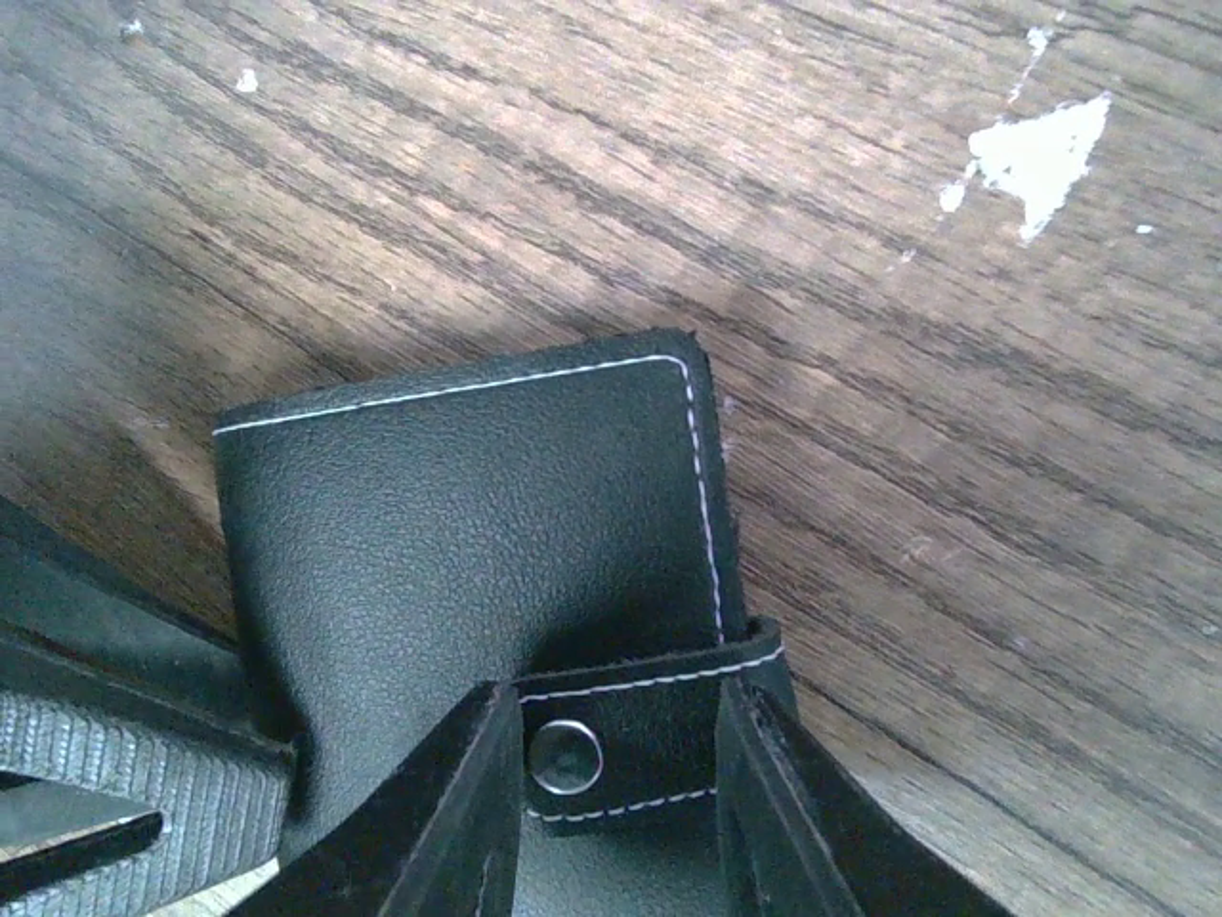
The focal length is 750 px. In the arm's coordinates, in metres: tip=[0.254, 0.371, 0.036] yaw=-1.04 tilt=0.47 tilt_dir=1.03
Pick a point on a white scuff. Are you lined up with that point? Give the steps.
White scuff: at (1041, 151)
Spot straight below the gripper: (619, 727)
Error right in the picture ≈ 0.053 m
Error up in the picture ≈ 0.076 m
Picture right, in the arm's axes = (cos(yaw), sin(yaw)) = (cos(-1.04), sin(-1.04)) = (0.506, -0.862)
Picture up, in the arm's axes = (-sin(yaw), cos(yaw)) = (0.862, 0.506)
Move = error right · picture right + error up · picture up = 0.053 · (0.506, -0.862) + 0.076 · (0.862, 0.506) = (0.092, -0.007) m
Goal = tip + move = (0.254, 0.371) + (0.092, -0.007) = (0.346, 0.364) m
Distance to move = √(0.092² + (-0.007)²) = 0.092 m
Lined up (within 0.02 m)? 0.092 ≥ 0.02, so no
